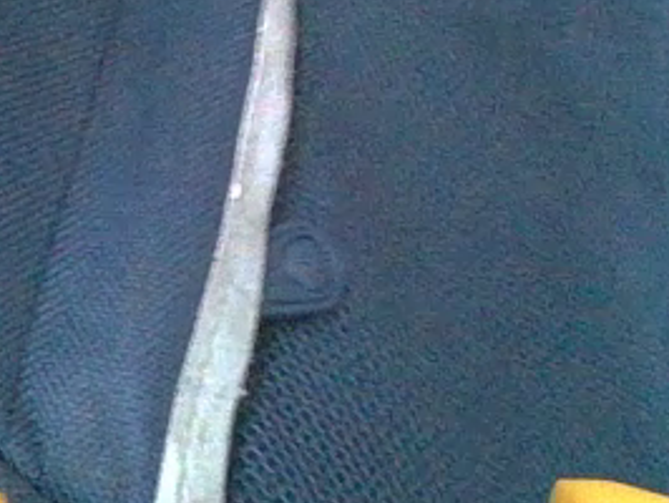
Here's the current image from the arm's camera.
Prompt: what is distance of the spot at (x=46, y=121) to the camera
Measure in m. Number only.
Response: 0.130

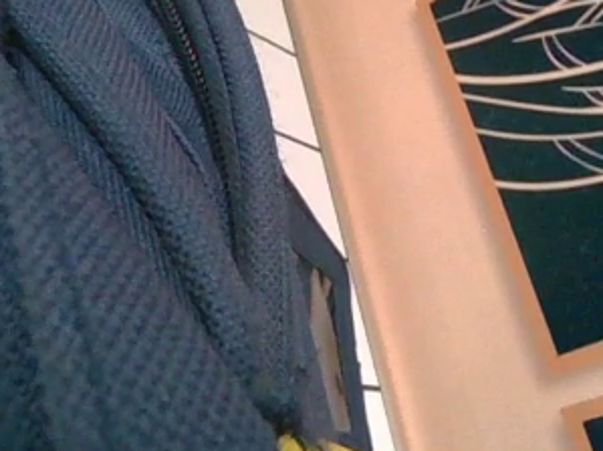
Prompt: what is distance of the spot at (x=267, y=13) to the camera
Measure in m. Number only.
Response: 0.696

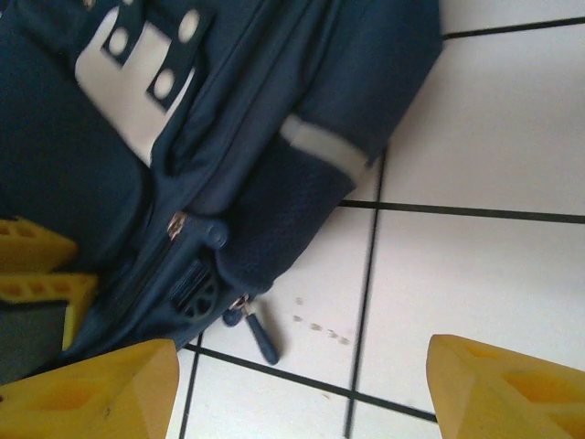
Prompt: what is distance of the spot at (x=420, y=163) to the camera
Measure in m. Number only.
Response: 0.194

